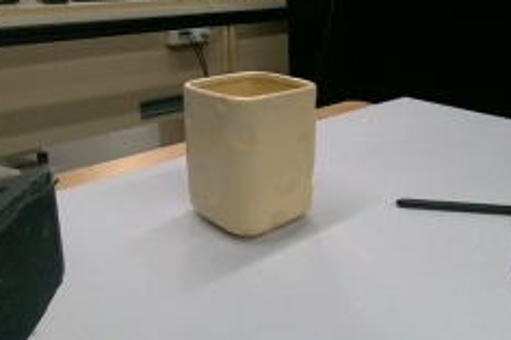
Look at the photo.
**Question:** If this photo were flipped left-to-right, would the cup seen at x=250, y=109 be to the left or right of the pen seen at x=405, y=202?
A. right
B. left
**Answer:** A

**Question:** If the cup seen at x=250, y=109 and the pen seen at x=405, y=202 got mixed up and traded places, where would the pen seen at x=405, y=202 sit relative to the cup seen at x=250, y=109 afterward, right or left?
A. right
B. left
**Answer:** B

